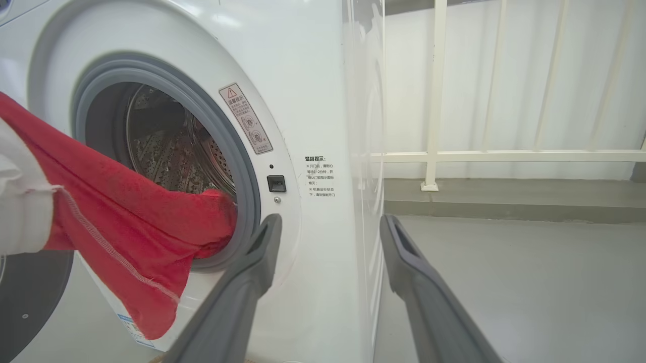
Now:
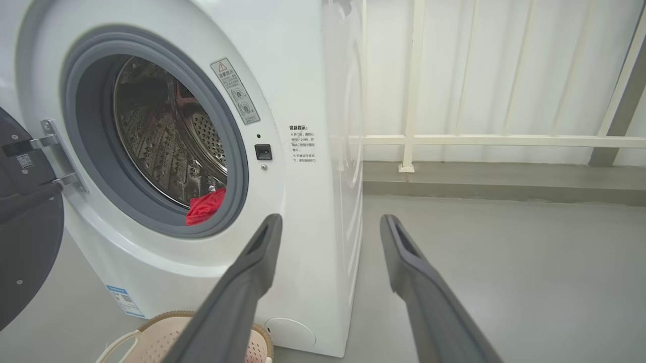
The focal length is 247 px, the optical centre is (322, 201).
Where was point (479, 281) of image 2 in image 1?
[518, 316]
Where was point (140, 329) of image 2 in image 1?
out of view
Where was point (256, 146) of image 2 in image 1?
[269, 177]
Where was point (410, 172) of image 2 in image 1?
[433, 191]
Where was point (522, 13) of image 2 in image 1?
[551, 23]
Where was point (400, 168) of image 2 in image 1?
[423, 186]
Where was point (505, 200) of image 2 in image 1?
[540, 221]
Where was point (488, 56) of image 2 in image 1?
[515, 68]
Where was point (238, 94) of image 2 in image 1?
[249, 121]
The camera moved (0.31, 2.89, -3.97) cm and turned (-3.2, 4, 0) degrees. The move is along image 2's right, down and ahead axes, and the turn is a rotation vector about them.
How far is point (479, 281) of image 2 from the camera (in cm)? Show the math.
Same point in image 1: (518, 316)
Lens distortion: too large to triangulate
Depth by eye ≈ 69.4 cm
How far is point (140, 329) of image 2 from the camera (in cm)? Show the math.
Same point in image 1: out of view, so can't triangulate
Depth by eye ≈ 47.5 cm
